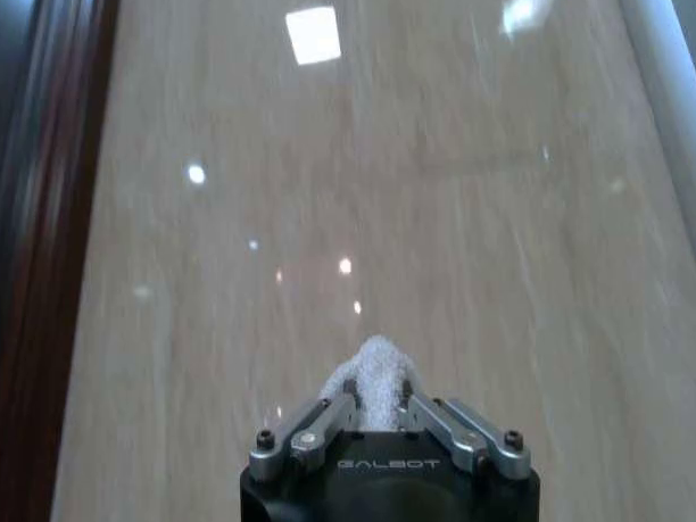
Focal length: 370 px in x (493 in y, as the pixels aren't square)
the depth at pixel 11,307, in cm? 31.2 centimetres.
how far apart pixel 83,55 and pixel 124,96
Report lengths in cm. 4.4 centimetres.
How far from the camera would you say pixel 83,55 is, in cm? 38.7 centimetres.
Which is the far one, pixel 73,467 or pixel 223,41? Pixel 223,41.
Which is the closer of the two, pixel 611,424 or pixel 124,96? Pixel 611,424.
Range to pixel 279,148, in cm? 36.9 centimetres.
